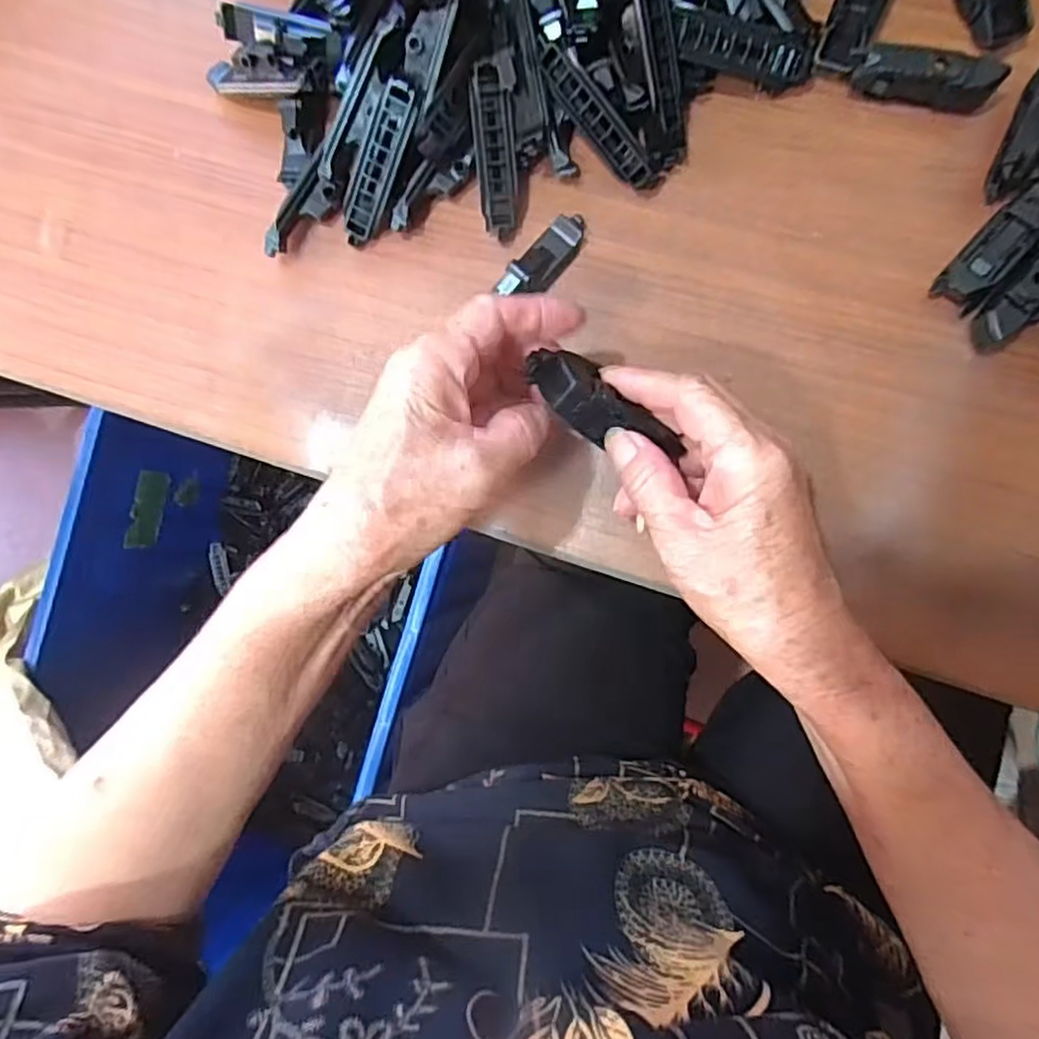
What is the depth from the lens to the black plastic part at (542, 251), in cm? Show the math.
Edges: (500, 295), (581, 216)
Actual size across the view ≈ 5.7 cm
Size in pixels = sqrt((581 - 500)^2 + (295 - 216)^2) = 113 px
Focal length ≈ 670 px
Depth = focal length * actual size / size in pixels = 670 * 5.7 / 113 = 33.8 cm
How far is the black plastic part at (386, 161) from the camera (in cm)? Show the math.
Edges: (406, 79), (351, 244)
Actual size across the view ≈ 8.8 cm
Size in pixels = sqrt((406 - 351)^2 + (244 - 79)^2) = 174 px
Depth = focal length * actual size / size in pixels = 670 * 8.8 / 174 = 33.9 cm
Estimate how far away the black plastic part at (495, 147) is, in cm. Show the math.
Edges: (487, 58), (502, 242)
Actual size across the view ≈ 9.2 cm
Size in pixels = sqrt((502 - 487)^2 + (242 - 58)^2) = 185 px
Depth = focal length * actual size / size in pixels = 670 * 9.2 / 185 = 33.3 cm
